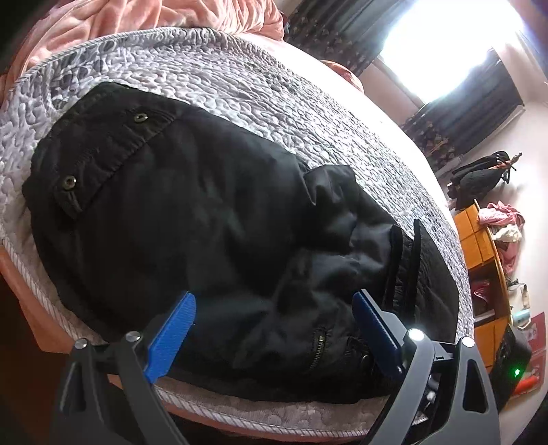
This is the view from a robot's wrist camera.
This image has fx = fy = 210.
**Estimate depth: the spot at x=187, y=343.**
11.2 cm

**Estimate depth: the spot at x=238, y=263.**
14.8 cm

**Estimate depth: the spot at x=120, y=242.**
10.4 cm

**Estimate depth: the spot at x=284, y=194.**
17.4 cm

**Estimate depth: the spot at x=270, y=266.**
16.1 cm

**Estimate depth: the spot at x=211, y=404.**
11.4 cm

